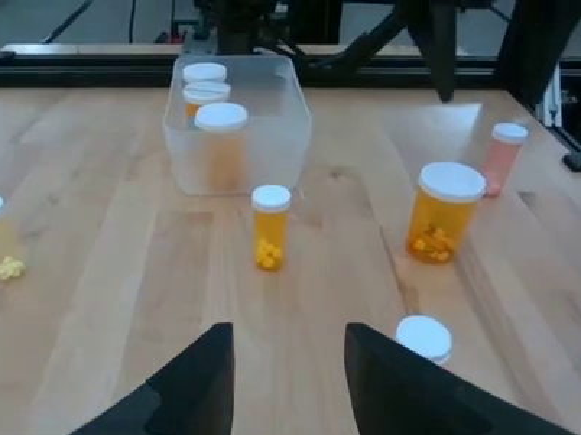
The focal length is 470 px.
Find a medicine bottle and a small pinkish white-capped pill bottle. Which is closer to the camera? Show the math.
Medicine bottle: pixel (269, 195), depth ≈ 32.0 cm
Small pinkish white-capped pill bottle: pixel (510, 135), depth ≈ 39.0 cm
Comparison: 32.0 < 39.0
Closer to the camera: medicine bottle
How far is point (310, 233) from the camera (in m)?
0.386
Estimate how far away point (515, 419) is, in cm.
6.2
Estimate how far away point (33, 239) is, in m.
0.380
